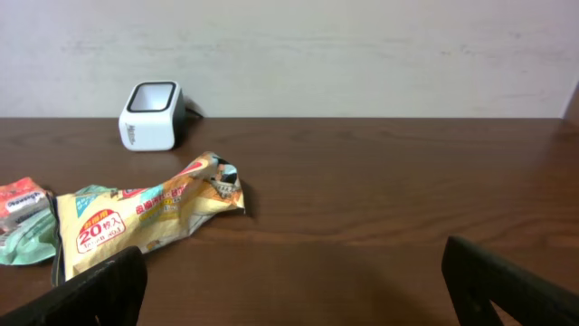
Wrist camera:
Q: Give the lateral move that would center the gripper on the snack bag at pixel (113, 220).
A: 15.2 cm to the left
Q: Need depth of the snack bag at pixel (113, 220) from the camera.
A: 25.4 cm
